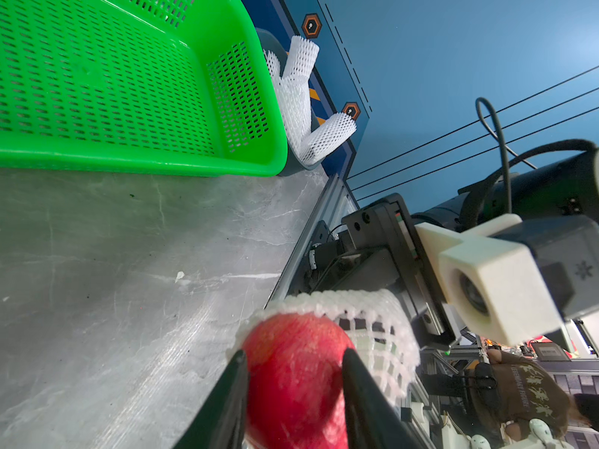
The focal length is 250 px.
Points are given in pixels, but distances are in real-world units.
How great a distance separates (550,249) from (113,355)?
292mm

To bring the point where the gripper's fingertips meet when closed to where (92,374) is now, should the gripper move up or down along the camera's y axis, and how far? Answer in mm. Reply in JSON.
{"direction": "down", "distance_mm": 62}

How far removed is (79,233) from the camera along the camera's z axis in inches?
8.39

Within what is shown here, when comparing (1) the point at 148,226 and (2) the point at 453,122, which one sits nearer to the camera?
(1) the point at 148,226

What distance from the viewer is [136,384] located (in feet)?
0.720

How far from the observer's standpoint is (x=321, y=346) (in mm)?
91

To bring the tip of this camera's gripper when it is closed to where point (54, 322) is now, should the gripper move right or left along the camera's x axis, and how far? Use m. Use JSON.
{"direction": "left", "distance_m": 0.184}

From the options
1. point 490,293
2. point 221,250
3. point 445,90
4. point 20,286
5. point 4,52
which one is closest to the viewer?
point 490,293

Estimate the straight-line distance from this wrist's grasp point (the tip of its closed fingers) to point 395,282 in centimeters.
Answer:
9.6

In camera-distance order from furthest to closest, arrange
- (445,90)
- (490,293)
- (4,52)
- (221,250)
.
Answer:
(445,90)
(221,250)
(4,52)
(490,293)

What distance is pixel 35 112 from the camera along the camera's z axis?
20.7 cm

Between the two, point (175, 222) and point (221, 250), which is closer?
point (175, 222)

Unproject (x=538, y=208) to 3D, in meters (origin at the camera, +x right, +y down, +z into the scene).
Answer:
(0.155, -0.010, 0.165)

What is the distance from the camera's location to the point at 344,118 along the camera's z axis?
51.4 centimetres

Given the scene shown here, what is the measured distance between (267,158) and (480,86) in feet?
1.632

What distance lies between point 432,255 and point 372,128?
0.541 m

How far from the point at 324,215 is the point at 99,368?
45.7cm

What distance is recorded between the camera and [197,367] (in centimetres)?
26.5

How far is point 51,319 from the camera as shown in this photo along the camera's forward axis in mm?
187

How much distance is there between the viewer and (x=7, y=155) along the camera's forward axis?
12.2 cm

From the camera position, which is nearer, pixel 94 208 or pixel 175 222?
pixel 94 208

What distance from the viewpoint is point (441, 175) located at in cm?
64.1

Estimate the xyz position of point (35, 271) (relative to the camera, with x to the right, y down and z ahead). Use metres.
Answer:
(-0.199, 0.033, 0.187)

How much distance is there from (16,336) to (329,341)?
22.3 cm

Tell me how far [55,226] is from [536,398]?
2793mm

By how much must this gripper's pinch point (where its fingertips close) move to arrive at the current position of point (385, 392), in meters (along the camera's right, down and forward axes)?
(0.041, 0.025, 0.024)

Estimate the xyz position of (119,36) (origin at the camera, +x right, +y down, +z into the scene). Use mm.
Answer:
(-210, -205, 287)
